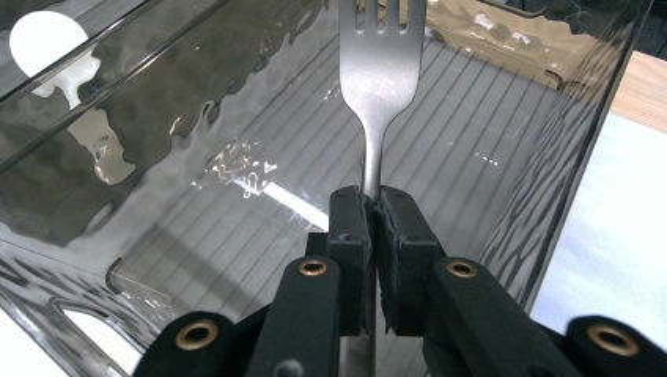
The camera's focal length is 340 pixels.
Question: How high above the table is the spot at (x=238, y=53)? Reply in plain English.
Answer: It's 0.047 meters up.

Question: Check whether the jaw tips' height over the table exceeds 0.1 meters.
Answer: No.

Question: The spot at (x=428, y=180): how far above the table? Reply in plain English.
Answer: Its height is 0.000 meters.

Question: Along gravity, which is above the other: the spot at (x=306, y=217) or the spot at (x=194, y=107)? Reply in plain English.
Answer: It's the spot at (x=194, y=107).

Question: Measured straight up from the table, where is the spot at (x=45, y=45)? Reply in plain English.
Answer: Its height is 0.021 meters.

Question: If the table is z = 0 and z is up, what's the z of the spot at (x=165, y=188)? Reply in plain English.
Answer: Its height is 0.016 meters.

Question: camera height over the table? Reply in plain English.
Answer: The camera is at 0.169 meters.

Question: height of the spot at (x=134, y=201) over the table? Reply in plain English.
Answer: It's 0.025 meters up.

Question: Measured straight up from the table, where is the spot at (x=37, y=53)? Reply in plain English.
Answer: It's 0.020 meters up.

